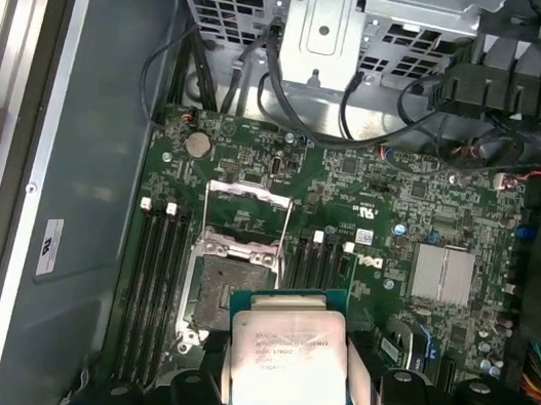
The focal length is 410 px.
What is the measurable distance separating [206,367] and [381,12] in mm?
231

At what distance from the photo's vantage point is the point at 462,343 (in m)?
0.321

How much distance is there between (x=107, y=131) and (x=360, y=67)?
0.678 ft

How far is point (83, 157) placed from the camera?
9.02 inches

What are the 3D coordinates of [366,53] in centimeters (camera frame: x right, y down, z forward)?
(7.4, -11.4, 30.9)

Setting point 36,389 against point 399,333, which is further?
point 399,333

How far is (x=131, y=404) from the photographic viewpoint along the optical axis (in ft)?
0.335

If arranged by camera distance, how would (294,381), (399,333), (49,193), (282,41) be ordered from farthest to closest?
1. (399,333)
2. (282,41)
3. (49,193)
4. (294,381)

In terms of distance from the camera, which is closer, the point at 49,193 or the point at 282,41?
the point at 49,193

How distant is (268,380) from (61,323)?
0.535 feet

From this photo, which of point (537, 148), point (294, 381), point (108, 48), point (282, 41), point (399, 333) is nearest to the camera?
point (294, 381)

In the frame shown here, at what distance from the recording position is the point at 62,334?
25.8 cm

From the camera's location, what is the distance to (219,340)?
5.89 inches

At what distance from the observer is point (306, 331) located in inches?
6.09

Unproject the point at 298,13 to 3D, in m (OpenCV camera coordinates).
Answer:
(0.017, -0.118, 0.251)

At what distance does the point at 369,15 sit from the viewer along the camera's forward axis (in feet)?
0.838

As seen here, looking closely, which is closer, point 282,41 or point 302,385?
point 302,385

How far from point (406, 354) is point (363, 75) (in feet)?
0.705

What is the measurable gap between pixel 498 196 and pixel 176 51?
292mm

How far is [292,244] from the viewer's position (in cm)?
32.5

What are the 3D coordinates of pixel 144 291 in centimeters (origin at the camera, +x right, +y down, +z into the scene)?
(-10.0, 7.0, 32.2)

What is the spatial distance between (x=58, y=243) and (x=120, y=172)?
7.9 centimetres

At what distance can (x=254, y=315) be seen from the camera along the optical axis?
0.155m
